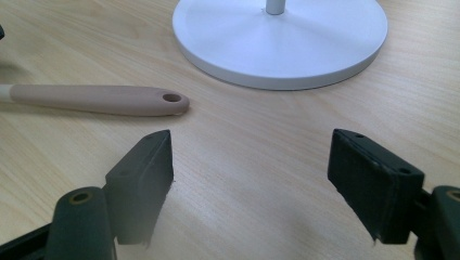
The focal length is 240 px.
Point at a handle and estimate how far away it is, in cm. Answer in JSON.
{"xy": [128, 100], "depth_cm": 16.9}
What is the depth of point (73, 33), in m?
0.251
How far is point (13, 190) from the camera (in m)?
0.144
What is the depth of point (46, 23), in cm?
26.6
